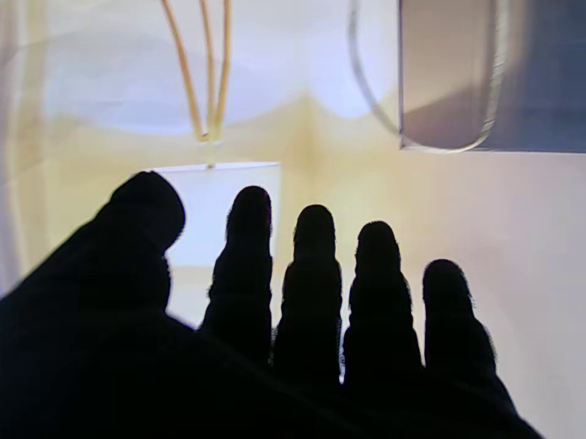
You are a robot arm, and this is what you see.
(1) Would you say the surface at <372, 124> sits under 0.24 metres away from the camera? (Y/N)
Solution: N
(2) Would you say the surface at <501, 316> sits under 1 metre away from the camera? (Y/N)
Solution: Y
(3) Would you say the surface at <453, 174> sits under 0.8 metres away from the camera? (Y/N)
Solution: Y
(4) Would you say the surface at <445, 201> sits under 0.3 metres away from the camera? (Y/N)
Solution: N
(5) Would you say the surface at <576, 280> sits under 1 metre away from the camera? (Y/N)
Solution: Y
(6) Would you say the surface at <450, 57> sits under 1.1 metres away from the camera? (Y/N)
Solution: Y
